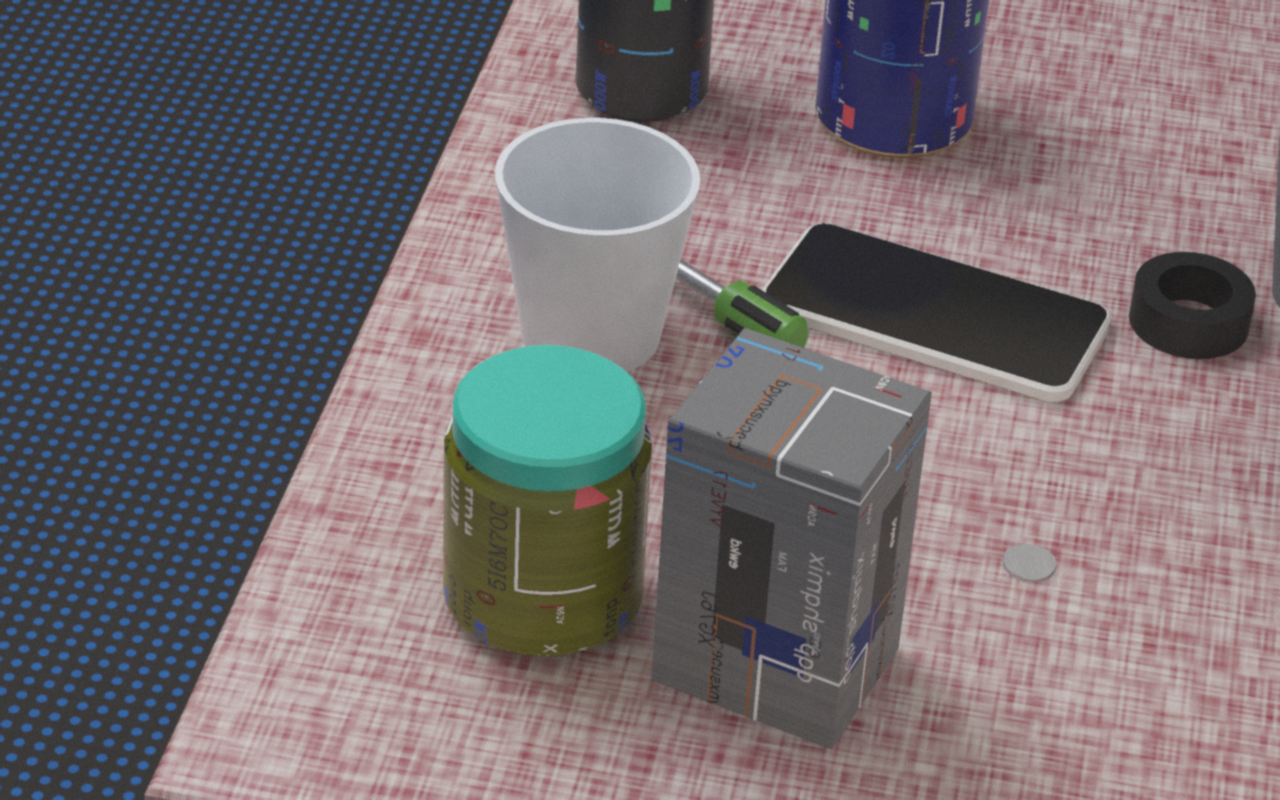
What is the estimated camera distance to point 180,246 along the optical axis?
8.341ft

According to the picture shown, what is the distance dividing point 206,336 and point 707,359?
1.18m

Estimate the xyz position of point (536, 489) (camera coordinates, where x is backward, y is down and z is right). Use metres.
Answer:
(-1.134, 0.032, -0.037)

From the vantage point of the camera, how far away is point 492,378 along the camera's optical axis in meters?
1.16

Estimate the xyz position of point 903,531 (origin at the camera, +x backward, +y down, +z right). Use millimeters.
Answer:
(-1148, 48, 95)

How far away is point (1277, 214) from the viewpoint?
4.455 ft

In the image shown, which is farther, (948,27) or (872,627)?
(948,27)

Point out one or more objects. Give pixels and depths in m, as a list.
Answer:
- phone (941, 311): 1.354 m
- jar (546, 500): 1.136 m

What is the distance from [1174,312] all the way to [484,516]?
352 mm

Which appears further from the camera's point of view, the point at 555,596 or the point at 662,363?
the point at 662,363

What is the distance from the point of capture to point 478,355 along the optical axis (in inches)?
52.33

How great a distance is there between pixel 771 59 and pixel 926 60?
11.8cm

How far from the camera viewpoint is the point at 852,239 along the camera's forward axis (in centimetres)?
139.2

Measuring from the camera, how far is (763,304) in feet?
4.36

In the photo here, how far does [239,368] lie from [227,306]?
0.261 ft

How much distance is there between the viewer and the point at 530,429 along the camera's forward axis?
1.14m

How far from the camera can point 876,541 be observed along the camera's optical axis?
1.12 meters

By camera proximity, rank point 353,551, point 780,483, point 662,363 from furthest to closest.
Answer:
1. point 662,363
2. point 353,551
3. point 780,483
